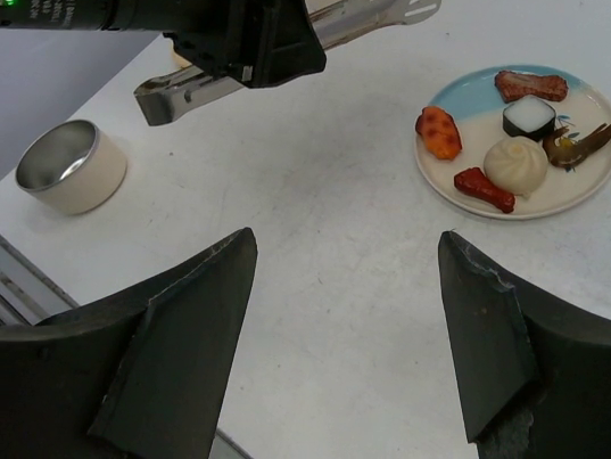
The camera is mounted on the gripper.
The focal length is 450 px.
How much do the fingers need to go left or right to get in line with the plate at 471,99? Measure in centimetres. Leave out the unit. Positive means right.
+12.9

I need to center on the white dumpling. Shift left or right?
right

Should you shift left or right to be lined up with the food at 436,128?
right

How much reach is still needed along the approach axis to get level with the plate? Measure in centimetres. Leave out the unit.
33.0

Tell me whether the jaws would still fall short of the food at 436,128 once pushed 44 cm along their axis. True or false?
false

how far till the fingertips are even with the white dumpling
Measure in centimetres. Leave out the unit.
20.2

